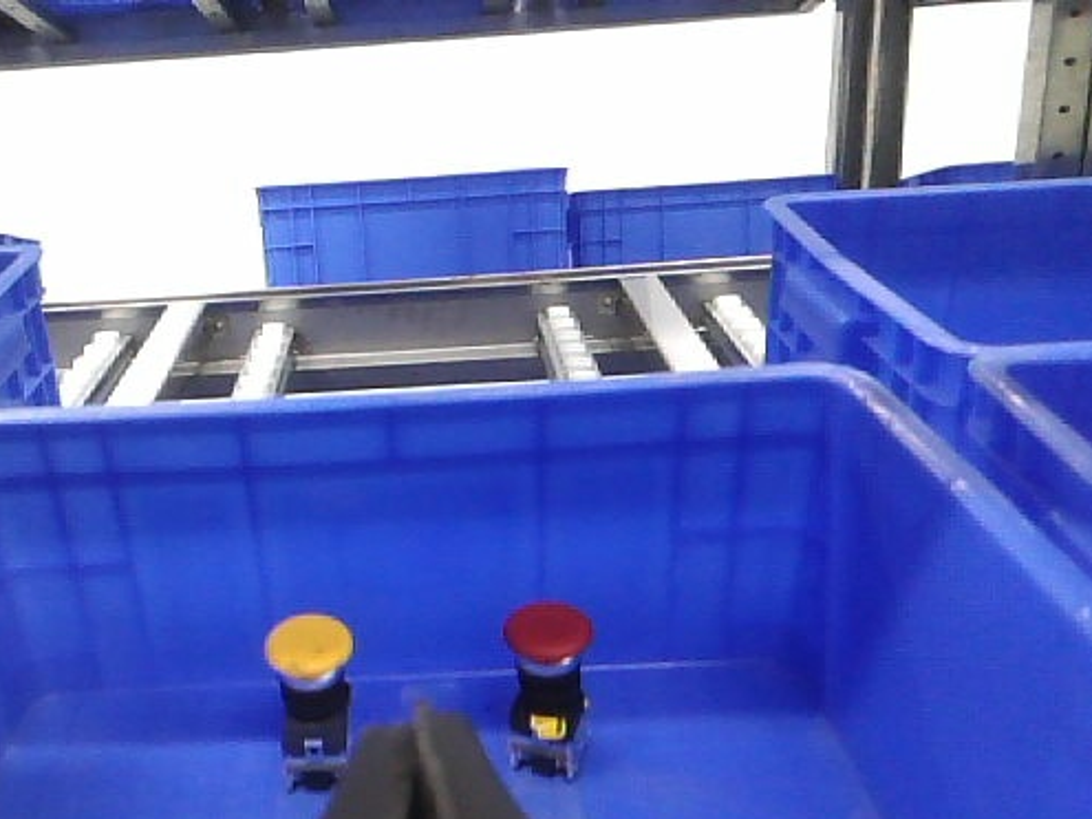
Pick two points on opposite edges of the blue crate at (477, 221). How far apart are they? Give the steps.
Real size ~ 41.7 cm
Endpoints: (266, 238), (563, 218)
Size in pixels = sqrt((563 - 266)**2 + (238 - 218)**2) = 298 px
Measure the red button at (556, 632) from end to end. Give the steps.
Real size ~ 3.8 cm
Endpoints: (504, 632), (592, 632)
Size in pixels = 592 - 504 = 88 px
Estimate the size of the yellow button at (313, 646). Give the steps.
Real size ~ 3.8 cm
Endpoints: (265, 646), (351, 646)
Size in pixels = 351 - 265 = 86 px
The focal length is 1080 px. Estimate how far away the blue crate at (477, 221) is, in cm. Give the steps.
Distance from the camera = focal length * real size / size in pixels = 1080 * 41.7 / 298 = 151.1 cm
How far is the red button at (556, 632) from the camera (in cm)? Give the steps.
Distance from the camera = focal length * real size / size in pixels = 1080 * 3.8 / 88 = 46.6 cm
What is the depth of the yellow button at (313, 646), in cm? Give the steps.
Distance from the camera = focal length * real size / size in pixels = 1080 * 3.8 / 86 = 47.7 cm
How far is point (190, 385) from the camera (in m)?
1.14
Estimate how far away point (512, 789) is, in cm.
50.0
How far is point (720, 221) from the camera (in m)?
1.85
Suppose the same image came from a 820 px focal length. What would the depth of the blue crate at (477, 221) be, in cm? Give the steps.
Distance from the camera = focal length * real size / size in pixels = 820 * 41.7 / 298 = 114.7 cm
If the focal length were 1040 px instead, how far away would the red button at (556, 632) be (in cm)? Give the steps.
Distance from the camera = focal length * real size / size in pixels = 1040 * 3.8 / 88 = 44.9 cm
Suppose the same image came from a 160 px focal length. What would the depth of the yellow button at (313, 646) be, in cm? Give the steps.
Distance from the camera = focal length * real size / size in pixels = 160 * 3.8 / 86 = 7.1 cm
